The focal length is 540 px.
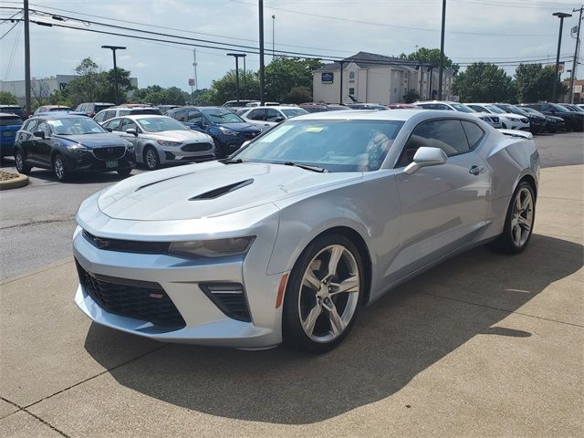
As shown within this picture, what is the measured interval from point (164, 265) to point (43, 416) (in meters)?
0.99

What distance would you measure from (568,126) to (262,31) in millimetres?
17993

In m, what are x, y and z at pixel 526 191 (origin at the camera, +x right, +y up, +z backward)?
(2.42, 0.29, -5.53)

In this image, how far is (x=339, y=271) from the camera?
351 centimetres

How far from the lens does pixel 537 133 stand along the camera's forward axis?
28.3m

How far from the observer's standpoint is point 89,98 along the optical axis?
5594 centimetres

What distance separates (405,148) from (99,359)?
8.62ft

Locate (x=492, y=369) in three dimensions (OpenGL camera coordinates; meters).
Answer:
(1.18, -0.89, -3.17)

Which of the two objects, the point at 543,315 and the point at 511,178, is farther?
the point at 511,178

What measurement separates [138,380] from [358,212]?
169 cm

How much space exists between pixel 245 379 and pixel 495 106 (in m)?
27.8

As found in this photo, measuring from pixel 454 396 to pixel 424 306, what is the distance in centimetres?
131

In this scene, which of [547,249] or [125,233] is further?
[547,249]

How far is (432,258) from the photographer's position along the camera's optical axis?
425cm

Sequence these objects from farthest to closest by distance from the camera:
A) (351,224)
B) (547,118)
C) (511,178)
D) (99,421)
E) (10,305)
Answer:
(547,118), (511,178), (10,305), (351,224), (99,421)

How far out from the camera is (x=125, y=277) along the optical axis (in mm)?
3020

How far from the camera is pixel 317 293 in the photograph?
10.8ft

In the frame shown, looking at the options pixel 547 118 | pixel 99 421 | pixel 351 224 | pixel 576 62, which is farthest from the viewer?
pixel 576 62

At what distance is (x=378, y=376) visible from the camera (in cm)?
311

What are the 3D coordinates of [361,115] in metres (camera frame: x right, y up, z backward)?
(0.59, 0.88, -4.57)

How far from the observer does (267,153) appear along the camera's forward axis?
450 cm

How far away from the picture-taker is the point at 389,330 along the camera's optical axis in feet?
12.2

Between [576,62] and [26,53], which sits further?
[576,62]
